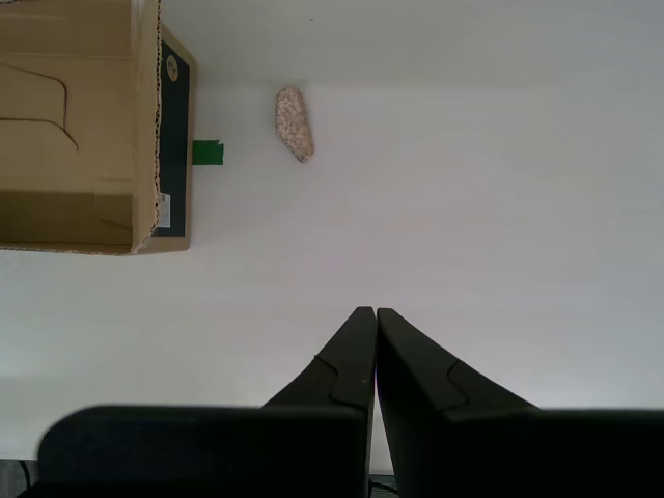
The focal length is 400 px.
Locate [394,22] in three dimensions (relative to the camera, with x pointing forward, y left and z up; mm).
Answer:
(390, -55, 225)

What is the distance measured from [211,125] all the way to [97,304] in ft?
0.72

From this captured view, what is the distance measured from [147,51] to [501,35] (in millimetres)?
318

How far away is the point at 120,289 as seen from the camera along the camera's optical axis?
41.5cm

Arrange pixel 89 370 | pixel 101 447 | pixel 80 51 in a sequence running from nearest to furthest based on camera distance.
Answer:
pixel 101 447 < pixel 80 51 < pixel 89 370

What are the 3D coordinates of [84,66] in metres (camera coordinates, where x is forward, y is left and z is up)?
(0.393, 0.251, 0.184)

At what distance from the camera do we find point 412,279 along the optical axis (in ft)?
1.30

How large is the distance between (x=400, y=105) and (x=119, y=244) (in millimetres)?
309

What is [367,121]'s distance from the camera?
395 millimetres

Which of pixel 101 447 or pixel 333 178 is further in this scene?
pixel 333 178

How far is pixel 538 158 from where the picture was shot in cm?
38.7

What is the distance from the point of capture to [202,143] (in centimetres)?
40.5

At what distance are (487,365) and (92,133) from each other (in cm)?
45.3

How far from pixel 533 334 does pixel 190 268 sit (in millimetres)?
349

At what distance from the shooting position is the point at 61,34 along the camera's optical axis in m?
0.36

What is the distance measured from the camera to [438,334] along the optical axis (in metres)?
0.40

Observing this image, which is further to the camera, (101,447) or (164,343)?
(164,343)

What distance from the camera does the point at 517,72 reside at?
38.5 centimetres

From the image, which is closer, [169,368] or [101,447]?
[101,447]

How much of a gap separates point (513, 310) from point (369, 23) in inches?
12.39

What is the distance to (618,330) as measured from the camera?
38.9 cm

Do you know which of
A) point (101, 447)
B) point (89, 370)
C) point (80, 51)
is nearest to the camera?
point (101, 447)

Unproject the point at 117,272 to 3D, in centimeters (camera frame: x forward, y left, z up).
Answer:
(41.4, 22.8, -2.0)
